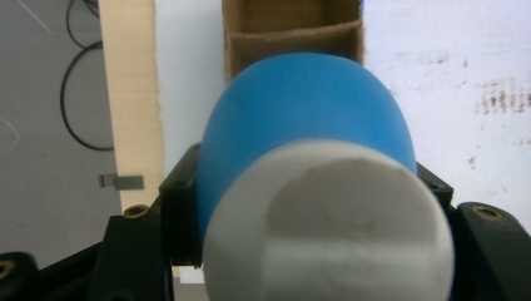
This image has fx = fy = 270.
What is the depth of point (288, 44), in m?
0.203
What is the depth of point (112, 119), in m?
0.377
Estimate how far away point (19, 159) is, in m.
0.962
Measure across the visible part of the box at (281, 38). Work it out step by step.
True size: about 9.7 cm
Edges: (224, 41), (362, 35)
Size in the image = sqrt((362 - 224)^2 + (41 - 35)^2) = 138 px
